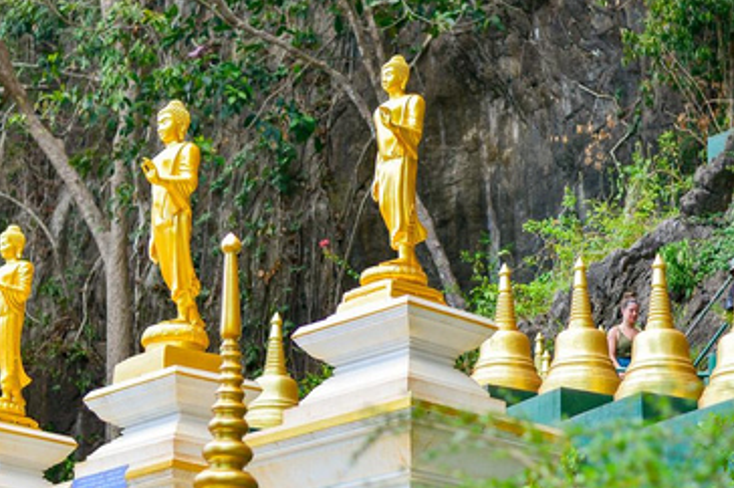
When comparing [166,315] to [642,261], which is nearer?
[642,261]

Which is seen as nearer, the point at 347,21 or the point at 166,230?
the point at 166,230

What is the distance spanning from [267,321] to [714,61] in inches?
230

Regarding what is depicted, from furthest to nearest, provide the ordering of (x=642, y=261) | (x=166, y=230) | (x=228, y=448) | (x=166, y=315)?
(x=166, y=315)
(x=642, y=261)
(x=166, y=230)
(x=228, y=448)

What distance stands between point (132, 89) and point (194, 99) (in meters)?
0.62

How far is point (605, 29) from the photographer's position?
22.4m

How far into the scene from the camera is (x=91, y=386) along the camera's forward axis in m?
22.7

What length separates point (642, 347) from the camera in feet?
34.5

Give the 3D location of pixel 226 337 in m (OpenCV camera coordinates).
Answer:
(-0.58, 0.39, 7.69)

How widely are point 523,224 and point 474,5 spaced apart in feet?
13.8

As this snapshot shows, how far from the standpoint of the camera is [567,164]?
22039 millimetres

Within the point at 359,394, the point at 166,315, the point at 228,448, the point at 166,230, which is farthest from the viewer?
the point at 166,315

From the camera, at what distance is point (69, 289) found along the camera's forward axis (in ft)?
72.2

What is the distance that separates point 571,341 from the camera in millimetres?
11122

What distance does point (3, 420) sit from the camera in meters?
12.0

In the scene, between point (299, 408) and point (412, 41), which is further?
point (412, 41)

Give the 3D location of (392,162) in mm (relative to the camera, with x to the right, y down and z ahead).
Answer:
(127, -412, 9289)

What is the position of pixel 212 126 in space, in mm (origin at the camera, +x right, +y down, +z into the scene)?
(-1803, -1380, 21540)

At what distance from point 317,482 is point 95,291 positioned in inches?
536

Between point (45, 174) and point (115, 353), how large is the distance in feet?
16.8

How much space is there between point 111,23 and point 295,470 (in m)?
9.82

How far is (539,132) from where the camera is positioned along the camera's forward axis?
73.3 feet

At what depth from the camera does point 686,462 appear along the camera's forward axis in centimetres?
475
